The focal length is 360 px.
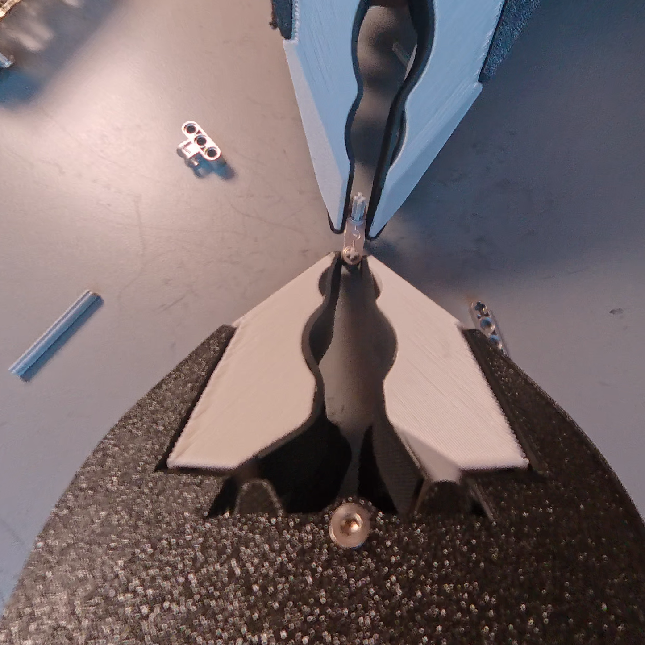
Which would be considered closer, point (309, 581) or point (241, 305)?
point (309, 581)

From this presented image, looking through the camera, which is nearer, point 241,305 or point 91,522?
point 91,522

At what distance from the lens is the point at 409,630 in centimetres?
4.4

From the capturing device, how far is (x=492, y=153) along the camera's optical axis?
16.6 centimetres

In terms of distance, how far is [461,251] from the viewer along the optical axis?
157 millimetres

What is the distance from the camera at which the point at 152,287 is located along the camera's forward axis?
159 mm

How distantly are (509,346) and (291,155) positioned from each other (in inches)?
5.24

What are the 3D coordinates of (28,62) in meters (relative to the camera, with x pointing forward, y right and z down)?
(0.181, -0.141, -0.128)

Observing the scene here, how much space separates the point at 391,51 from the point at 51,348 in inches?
8.33

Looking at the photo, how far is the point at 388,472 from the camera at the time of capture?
7.9 cm

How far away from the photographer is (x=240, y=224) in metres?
0.163

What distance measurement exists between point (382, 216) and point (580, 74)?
0.154 m

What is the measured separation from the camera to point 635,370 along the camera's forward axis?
14.5cm

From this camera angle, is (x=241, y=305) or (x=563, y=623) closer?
(x=563, y=623)

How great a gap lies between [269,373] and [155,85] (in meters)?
0.173

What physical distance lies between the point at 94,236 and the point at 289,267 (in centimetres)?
8.5

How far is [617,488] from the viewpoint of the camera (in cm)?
5.8

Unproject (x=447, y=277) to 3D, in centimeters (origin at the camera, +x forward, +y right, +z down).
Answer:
(15.5, 5.7, -2.1)

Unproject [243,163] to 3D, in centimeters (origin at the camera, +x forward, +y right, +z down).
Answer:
(16.9, -3.6, -7.6)

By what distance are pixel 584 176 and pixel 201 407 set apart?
0.650 ft

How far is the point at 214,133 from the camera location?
0.172 m
